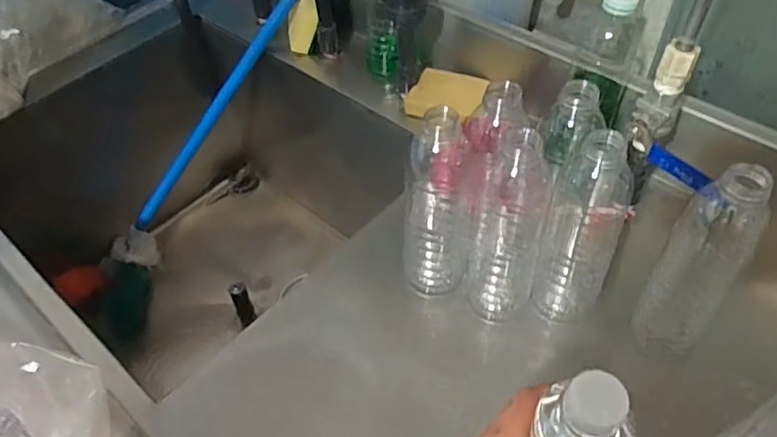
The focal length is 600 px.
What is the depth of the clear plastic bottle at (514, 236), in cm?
53.7
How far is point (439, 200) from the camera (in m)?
0.523
